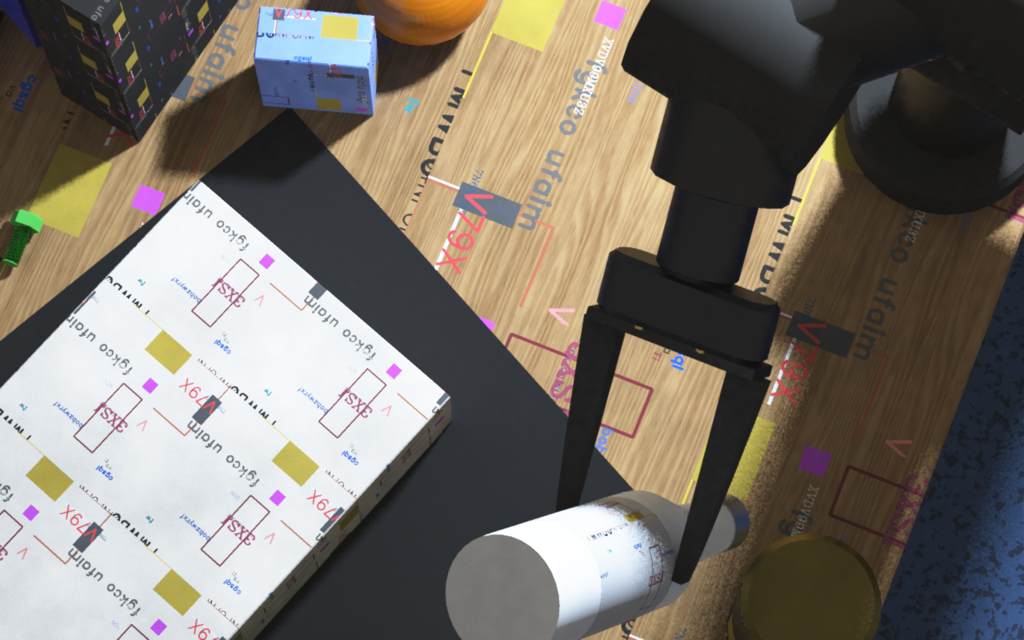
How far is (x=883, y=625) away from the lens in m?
2.382

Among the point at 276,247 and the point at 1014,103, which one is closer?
the point at 1014,103

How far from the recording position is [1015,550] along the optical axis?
2398mm

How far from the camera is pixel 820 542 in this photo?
1669mm

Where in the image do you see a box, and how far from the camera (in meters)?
(317,60), 1.765 meters

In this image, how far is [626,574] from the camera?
1.492m

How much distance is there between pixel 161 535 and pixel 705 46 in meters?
0.454

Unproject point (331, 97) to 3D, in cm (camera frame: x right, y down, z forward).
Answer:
(-10.3, -12.7, 181.8)

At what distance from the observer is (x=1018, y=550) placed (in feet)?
7.867

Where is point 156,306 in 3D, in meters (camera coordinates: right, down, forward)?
(-0.195, -0.008, 1.750)

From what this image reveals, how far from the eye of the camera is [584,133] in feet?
6.043

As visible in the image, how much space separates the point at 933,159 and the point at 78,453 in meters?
0.506

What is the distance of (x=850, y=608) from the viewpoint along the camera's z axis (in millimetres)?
1660

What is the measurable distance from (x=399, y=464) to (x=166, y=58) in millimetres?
265

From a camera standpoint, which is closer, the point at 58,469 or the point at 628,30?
the point at 58,469

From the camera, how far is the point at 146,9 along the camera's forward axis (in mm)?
1708

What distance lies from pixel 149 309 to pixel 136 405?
0.054 metres
